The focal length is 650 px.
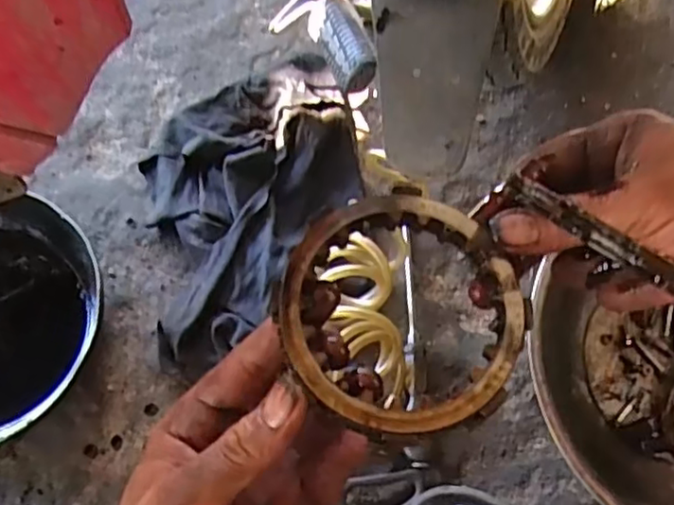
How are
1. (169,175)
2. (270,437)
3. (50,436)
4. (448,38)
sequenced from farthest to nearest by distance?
1. (169,175)
2. (50,436)
3. (448,38)
4. (270,437)

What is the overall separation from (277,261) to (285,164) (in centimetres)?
10.9

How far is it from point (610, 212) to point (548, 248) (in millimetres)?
29

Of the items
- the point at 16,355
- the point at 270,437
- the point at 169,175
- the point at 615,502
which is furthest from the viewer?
the point at 16,355

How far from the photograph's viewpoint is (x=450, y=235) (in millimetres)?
286

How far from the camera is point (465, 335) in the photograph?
0.609 meters

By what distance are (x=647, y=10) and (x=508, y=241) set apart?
1.951 feet

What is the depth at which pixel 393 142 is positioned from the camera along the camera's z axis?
0.418 metres

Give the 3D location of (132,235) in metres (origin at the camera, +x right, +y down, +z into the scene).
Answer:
(-0.199, -0.017, 0.641)

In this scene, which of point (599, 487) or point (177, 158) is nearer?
point (599, 487)

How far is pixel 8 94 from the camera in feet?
1.058

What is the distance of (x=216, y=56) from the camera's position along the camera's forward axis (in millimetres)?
711

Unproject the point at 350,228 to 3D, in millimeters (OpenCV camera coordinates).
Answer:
(6, -11, 283)

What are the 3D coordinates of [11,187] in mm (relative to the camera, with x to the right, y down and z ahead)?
(-221, -44, 454)

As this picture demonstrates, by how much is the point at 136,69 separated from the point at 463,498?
547 millimetres

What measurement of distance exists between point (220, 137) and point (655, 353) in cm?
46.2

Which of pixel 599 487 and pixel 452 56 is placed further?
pixel 599 487

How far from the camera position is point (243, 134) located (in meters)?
0.656

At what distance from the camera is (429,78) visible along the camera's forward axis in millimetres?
386

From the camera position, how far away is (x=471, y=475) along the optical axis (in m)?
0.560

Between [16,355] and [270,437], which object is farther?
[16,355]

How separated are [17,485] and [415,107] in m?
0.459

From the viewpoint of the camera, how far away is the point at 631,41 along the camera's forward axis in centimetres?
71.0
